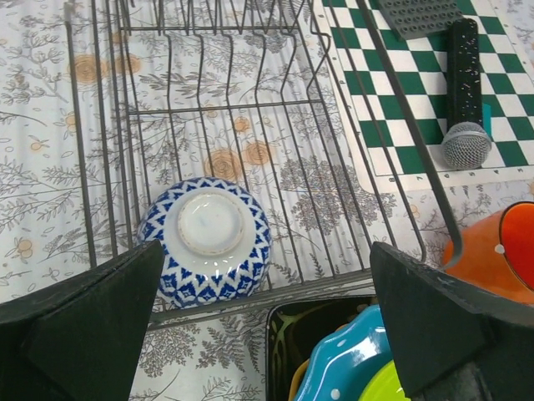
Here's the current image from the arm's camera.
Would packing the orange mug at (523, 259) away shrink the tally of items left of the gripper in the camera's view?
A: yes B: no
B
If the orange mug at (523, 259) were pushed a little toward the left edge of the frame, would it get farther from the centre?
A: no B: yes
A
